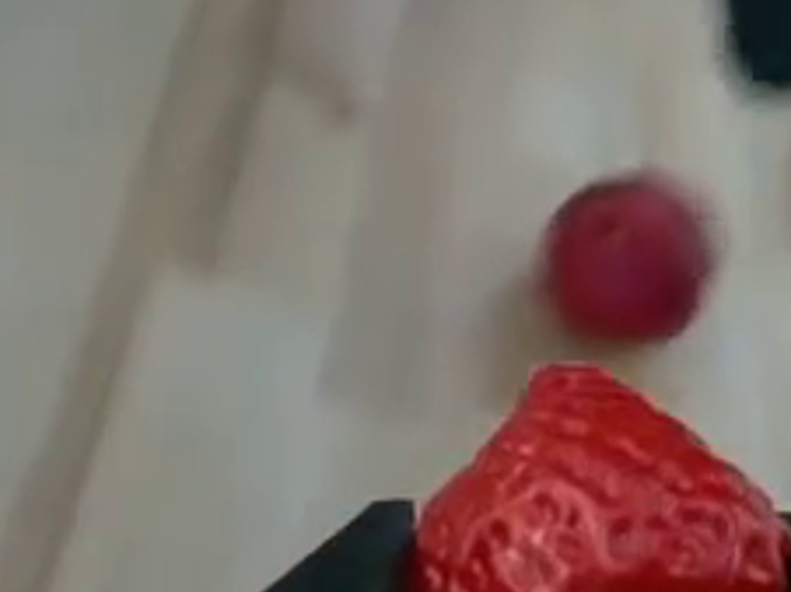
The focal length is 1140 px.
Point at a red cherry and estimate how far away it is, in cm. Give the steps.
Location: (624, 243)
Edge pixels: (544, 257), (712, 257)
Apparent size = 712 - 544 = 168 px
Real size: about 4.4 cm
Distance = focal length * real size / apparent size = 1140 * 4.4 / 168 = 29.9 cm
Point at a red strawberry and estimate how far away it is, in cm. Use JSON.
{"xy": [600, 562], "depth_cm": 8.4}
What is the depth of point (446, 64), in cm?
35.3
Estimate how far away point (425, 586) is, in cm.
8.9
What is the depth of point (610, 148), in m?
0.371
